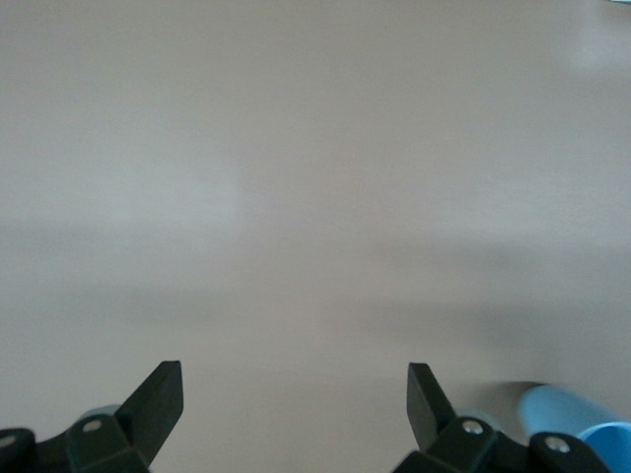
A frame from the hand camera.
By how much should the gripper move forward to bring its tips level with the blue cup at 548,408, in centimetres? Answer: 19.2 centimeters
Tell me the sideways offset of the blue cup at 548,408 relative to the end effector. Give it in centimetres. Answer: Right: 23.2 centimeters
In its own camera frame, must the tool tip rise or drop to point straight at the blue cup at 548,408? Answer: Down
